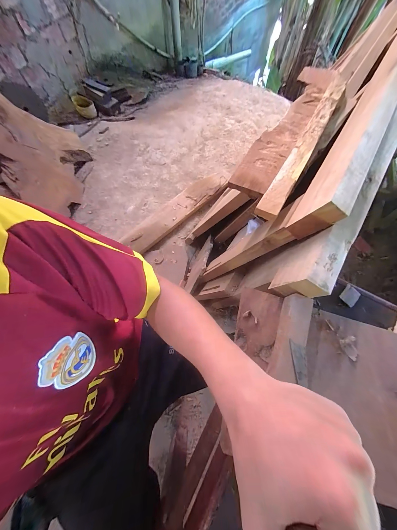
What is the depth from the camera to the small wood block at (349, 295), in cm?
34.2
